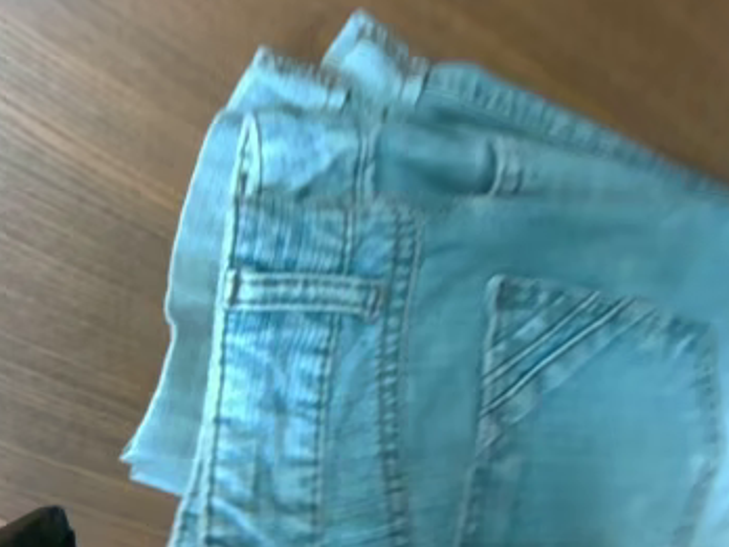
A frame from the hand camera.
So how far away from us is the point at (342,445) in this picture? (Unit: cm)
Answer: Approximately 24.2 cm.
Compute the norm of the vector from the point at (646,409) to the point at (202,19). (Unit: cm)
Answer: Approximately 24.1 cm.
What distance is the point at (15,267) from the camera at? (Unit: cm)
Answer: Approximately 24.6 cm.
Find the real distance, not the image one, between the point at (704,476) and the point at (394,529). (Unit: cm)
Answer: Approximately 15.4 cm.
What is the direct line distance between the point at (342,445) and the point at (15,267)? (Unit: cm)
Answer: Approximately 13.1 cm.
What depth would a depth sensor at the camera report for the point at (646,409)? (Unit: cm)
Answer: Approximately 28.9 cm.
